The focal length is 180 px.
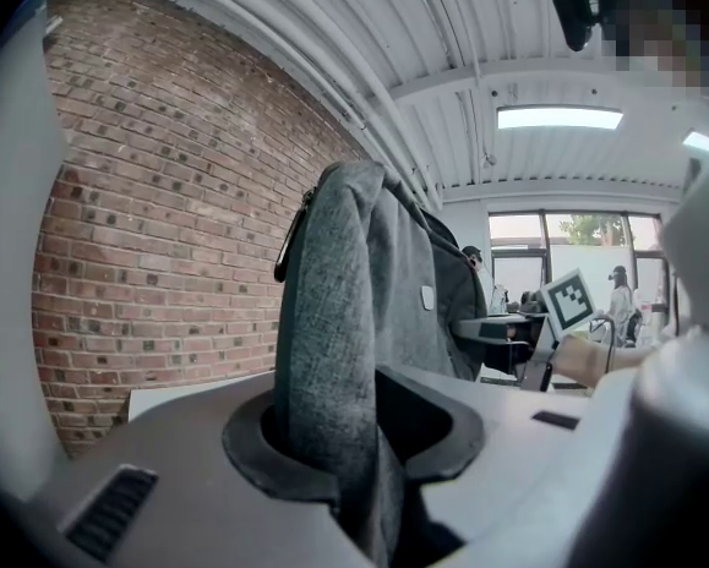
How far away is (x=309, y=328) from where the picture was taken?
0.074m

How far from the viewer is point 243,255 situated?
735 mm

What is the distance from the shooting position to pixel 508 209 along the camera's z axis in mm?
2331

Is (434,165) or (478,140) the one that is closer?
(478,140)

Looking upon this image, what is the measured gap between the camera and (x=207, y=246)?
0.605m

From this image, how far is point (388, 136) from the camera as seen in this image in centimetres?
132.3

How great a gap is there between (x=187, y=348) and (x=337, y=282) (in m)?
0.828

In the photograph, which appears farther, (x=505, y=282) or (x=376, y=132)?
(x=505, y=282)

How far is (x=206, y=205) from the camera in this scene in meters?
0.578

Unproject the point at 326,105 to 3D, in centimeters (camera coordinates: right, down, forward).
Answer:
(-21.2, -138.1, 106.6)

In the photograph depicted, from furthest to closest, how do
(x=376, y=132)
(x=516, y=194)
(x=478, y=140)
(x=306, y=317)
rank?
(x=516, y=194)
(x=478, y=140)
(x=376, y=132)
(x=306, y=317)

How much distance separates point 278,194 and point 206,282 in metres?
0.561

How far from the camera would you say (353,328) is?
0.257ft

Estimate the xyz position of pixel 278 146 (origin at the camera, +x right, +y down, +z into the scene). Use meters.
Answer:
(-0.415, -0.753, 0.814)

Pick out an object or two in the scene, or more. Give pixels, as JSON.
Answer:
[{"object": "strip light", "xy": [558, 116]}]

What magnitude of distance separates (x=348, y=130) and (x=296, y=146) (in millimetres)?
724

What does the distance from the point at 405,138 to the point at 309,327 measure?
6.168 ft

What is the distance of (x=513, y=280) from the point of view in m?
2.388
